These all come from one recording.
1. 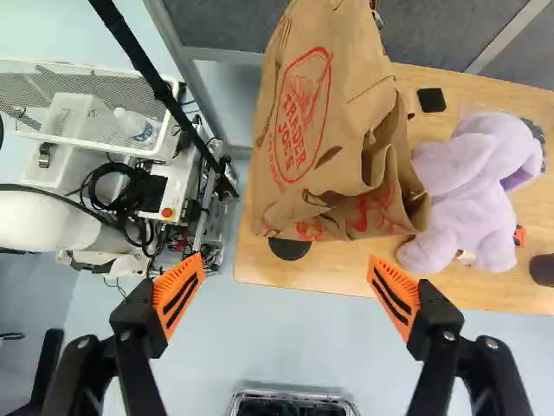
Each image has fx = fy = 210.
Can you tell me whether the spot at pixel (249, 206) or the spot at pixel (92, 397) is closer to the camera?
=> spot at pixel (92, 397)
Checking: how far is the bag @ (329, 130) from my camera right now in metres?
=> 0.225
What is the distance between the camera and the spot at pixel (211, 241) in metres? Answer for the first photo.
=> 0.982
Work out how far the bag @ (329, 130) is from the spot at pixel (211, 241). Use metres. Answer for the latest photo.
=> 0.882
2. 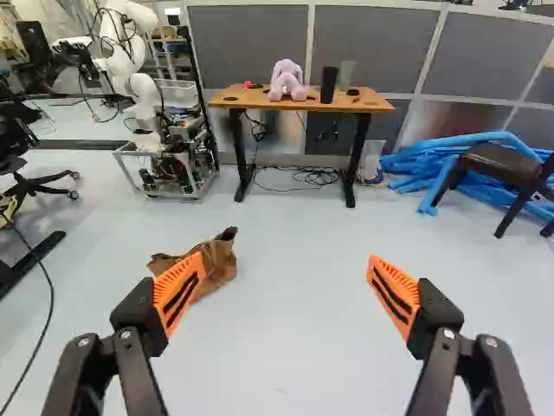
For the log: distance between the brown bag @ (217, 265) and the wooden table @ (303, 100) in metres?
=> 1.042
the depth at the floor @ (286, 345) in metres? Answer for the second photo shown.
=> 0.887
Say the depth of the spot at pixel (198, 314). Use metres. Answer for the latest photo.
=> 0.981
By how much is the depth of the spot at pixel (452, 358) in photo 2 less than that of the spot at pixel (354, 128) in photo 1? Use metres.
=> 0.094
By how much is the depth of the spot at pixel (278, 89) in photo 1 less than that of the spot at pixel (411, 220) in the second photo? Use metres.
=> 1.112
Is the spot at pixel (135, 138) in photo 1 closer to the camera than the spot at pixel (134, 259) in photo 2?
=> yep
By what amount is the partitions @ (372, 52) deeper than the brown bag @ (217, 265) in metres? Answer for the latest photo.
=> 0.469
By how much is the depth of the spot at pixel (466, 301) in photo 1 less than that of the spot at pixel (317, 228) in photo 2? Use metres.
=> 0.985
